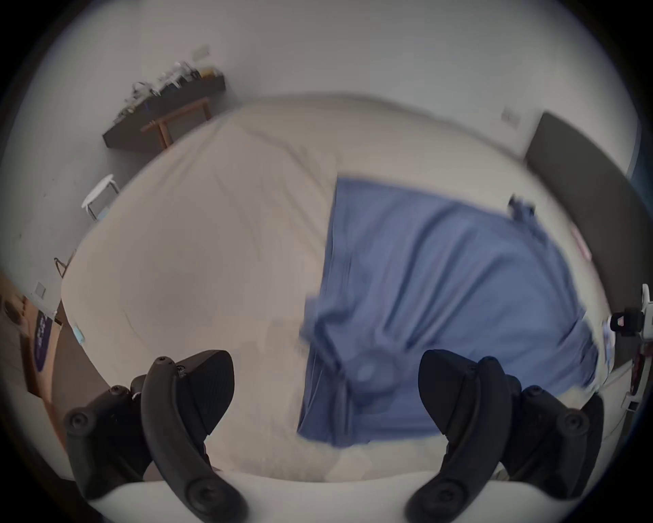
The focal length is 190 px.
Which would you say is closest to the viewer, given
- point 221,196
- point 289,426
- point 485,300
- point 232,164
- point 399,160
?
point 289,426

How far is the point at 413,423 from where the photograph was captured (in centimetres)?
13.3

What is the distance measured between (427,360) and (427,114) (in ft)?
4.632

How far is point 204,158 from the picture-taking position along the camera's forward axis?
16.06 inches

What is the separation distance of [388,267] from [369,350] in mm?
108

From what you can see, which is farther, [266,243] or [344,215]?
[344,215]

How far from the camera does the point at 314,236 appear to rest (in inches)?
10.30

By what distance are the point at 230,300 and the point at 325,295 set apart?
0.112 meters

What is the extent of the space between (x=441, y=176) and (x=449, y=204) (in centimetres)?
12.8

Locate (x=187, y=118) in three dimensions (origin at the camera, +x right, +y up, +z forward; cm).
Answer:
(-88.9, 92.0, 78.5)

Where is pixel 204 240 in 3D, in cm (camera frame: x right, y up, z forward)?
(-18.3, 3.2, 25.1)

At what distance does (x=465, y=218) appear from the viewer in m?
0.311

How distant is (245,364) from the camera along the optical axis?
0.168 meters

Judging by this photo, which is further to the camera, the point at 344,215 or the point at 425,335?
the point at 344,215

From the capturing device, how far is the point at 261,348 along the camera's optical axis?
17.9cm

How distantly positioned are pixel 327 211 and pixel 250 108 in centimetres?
96.4

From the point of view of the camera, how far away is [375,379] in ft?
0.531

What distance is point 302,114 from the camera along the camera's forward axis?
64.0 centimetres

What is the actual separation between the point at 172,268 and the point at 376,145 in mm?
552

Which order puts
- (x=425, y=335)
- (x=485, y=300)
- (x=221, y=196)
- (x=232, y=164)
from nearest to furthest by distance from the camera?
1. (x=425, y=335)
2. (x=485, y=300)
3. (x=221, y=196)
4. (x=232, y=164)

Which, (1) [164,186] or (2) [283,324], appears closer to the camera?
(2) [283,324]

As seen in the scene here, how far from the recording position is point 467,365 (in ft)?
0.192

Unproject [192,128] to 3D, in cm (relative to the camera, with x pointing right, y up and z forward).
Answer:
(-89.5, 89.1, 87.6)
